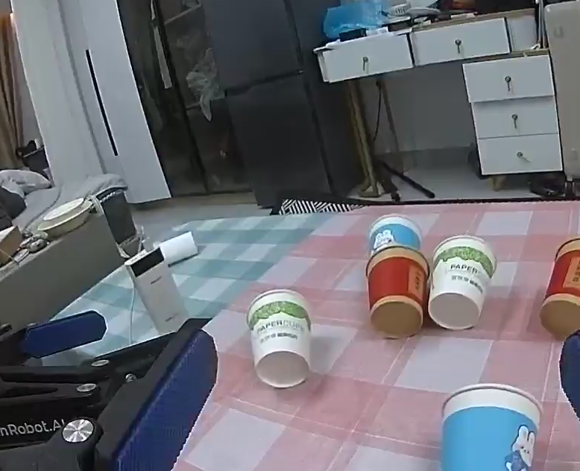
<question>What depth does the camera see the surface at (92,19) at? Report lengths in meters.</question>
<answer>2.78</answer>
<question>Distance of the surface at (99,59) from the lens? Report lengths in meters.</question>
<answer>2.91</answer>
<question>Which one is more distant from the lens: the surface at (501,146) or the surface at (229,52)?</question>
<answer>surface at (229,52)</answer>
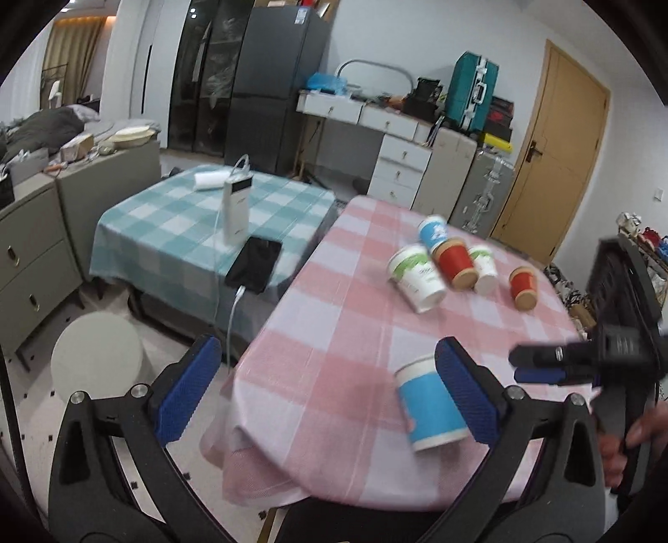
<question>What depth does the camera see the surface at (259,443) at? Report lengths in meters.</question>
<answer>0.18</answer>
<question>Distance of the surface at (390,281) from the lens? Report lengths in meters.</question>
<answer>0.42</answer>
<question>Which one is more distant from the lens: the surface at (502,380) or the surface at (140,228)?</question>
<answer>surface at (140,228)</answer>
